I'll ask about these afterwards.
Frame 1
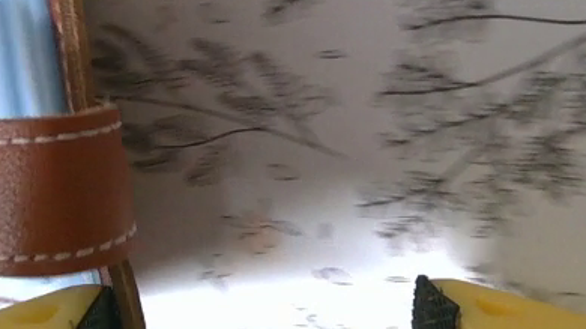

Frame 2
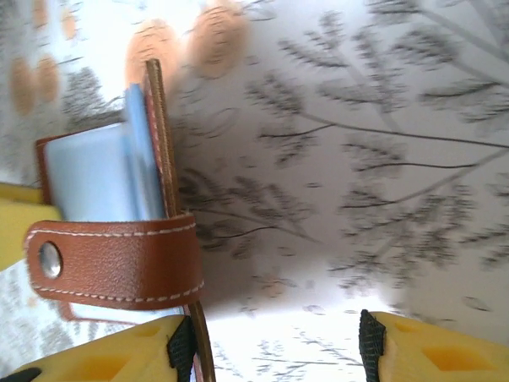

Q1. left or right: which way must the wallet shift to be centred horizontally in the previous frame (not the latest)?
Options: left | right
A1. right

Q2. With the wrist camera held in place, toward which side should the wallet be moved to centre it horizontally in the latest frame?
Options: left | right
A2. right

